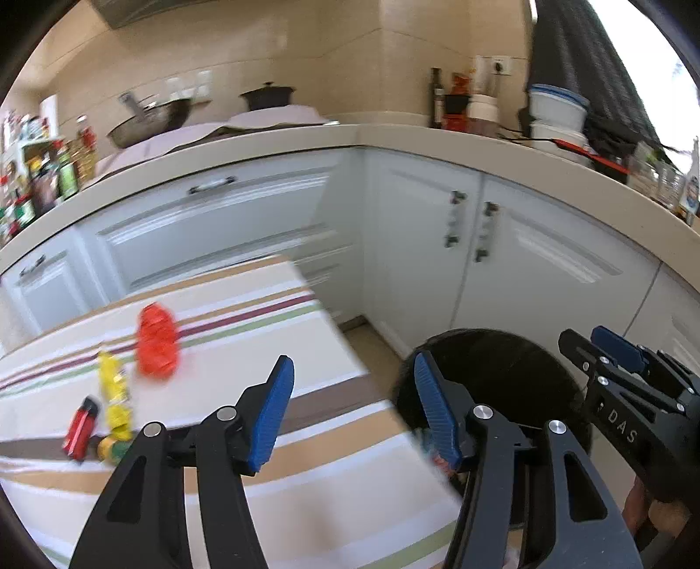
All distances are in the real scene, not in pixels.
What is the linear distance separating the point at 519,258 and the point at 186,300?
1.702 ft

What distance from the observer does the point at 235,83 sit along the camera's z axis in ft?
2.528

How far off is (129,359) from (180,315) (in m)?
0.086

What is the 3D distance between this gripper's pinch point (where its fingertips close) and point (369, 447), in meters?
0.077

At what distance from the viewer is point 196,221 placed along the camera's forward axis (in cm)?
55.7

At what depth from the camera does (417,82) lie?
26.50 inches

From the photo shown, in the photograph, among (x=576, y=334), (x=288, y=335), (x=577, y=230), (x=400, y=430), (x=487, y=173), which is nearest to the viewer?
(x=576, y=334)

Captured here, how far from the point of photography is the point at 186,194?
507 mm

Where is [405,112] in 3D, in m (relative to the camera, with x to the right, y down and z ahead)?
(0.168, -0.594, 0.722)

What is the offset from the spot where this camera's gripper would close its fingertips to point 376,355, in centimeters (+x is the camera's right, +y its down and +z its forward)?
(8.3, 19.1, 83.8)

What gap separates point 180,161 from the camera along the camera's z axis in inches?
17.73

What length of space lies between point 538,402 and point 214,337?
43.6cm

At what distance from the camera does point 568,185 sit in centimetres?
25.3

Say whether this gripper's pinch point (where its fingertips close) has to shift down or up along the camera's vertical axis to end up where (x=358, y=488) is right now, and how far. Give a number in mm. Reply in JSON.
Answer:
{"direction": "down", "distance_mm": 88}

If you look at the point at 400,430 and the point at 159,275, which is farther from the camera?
the point at 159,275

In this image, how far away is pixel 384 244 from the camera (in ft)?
2.460

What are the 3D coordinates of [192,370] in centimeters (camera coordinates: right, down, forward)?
(-15.2, 7.1, 21.2)

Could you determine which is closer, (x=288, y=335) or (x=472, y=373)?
(x=288, y=335)

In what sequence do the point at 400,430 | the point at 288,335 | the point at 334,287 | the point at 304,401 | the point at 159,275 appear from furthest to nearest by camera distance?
the point at 334,287 > the point at 159,275 > the point at 288,335 > the point at 304,401 > the point at 400,430

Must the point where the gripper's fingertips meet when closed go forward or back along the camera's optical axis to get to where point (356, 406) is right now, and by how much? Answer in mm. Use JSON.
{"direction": "forward", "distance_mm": 59}

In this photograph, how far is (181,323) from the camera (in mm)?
265

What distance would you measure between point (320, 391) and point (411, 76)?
93.9 cm

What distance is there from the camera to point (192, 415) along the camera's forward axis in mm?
174

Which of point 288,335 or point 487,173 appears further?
point 487,173

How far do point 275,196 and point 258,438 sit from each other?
0.661 m

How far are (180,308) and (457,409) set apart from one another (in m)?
0.328

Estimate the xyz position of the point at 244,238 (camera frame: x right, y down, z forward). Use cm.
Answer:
(-28.9, -14.6, 65.4)
